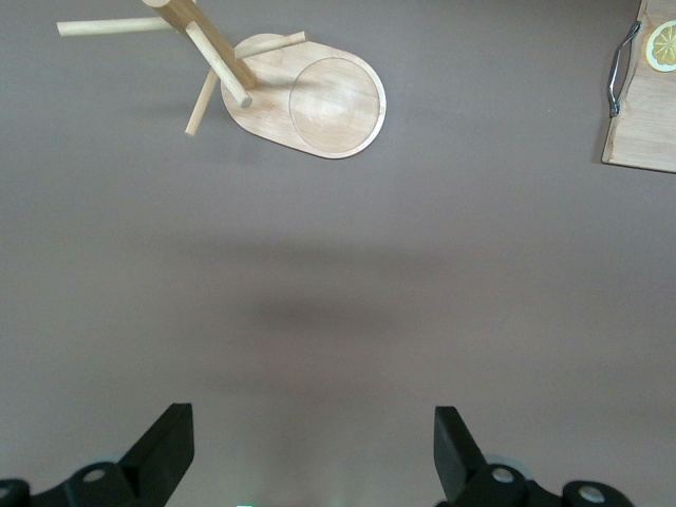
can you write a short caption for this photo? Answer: a robot gripper's view of a wooden peg stand and part of a wooden board on a plain grey surface.
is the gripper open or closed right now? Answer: it's open, with a wide gap between the two fingers.
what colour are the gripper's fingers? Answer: they're black.
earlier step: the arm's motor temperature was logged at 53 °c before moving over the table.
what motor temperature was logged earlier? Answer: it was logged at 53 °c.
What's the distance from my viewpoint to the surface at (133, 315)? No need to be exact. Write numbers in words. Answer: six hundred three millimetres
